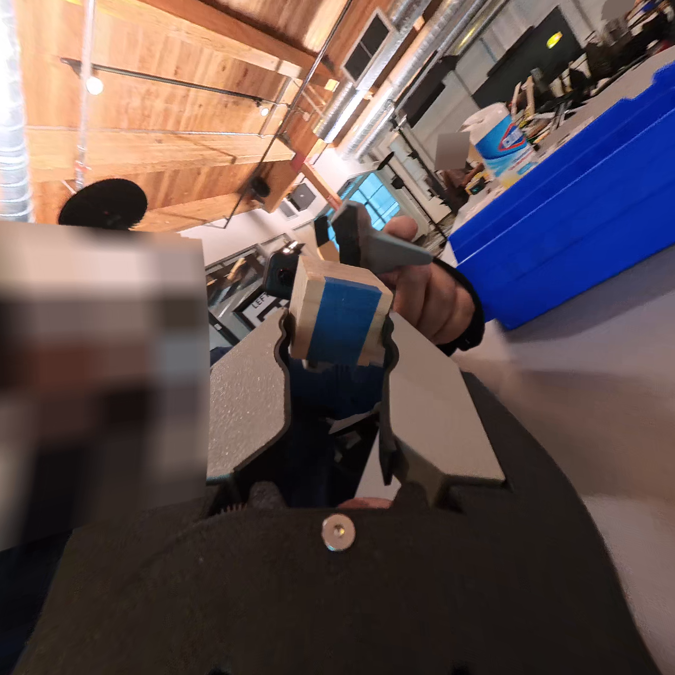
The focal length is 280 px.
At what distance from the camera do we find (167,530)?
0.05 metres

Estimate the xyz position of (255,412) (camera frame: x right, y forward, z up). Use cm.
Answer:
(-2.2, 7.7, -2.1)

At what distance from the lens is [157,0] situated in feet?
6.50

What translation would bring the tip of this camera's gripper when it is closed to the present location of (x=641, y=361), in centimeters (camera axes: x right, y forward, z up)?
(20.4, 3.7, -3.1)

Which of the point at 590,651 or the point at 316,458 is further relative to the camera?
the point at 316,458

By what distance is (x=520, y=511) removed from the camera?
0.06 metres

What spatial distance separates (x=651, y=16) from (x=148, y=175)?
6.38m

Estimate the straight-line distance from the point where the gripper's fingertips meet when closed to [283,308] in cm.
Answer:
3.5

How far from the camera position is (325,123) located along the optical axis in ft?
13.45

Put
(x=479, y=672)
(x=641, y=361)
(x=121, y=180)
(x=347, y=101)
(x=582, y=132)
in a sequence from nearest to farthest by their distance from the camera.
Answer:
(x=479, y=672), (x=641, y=361), (x=582, y=132), (x=121, y=180), (x=347, y=101)

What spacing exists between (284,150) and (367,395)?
559.2 centimetres

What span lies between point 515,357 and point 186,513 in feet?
1.01

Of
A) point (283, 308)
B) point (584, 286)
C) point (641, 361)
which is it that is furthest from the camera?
point (584, 286)

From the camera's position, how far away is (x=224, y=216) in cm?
496.5

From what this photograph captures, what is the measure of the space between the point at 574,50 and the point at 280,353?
715.8 centimetres

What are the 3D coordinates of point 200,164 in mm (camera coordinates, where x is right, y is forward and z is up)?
(-1688, 3482, 2129)

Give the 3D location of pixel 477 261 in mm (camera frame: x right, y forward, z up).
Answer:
(140, 283, 76)

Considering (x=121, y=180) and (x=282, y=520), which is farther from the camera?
(x=121, y=180)

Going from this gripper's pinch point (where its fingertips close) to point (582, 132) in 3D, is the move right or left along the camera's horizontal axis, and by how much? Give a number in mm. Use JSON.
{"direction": "right", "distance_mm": 318}

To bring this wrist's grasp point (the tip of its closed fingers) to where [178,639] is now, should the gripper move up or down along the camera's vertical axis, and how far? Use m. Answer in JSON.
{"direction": "down", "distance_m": 0.055}

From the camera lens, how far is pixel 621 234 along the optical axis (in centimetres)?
25.0

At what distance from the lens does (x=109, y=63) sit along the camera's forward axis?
2.27 meters

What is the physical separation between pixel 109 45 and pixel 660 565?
11.965ft

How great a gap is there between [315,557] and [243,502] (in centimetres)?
2.7

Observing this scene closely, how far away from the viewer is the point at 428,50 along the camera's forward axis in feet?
15.14

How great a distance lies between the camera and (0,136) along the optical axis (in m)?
1.46

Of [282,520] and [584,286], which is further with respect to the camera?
[584,286]
